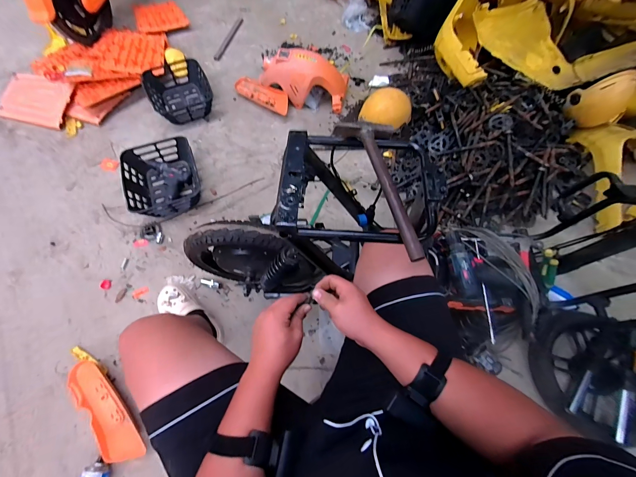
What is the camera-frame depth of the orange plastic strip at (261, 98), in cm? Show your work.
Edge pixels: (236, 82), (288, 107)
Real span across the line of sight: about 30.6 cm
Apparent span = sqrt((288 - 236)^2 + (107 - 82)^2) = 58 px
Focal length: about 280 px
Distance = focal length * real span / apparent span = 280 * 30.6 / 58 = 147.7 cm
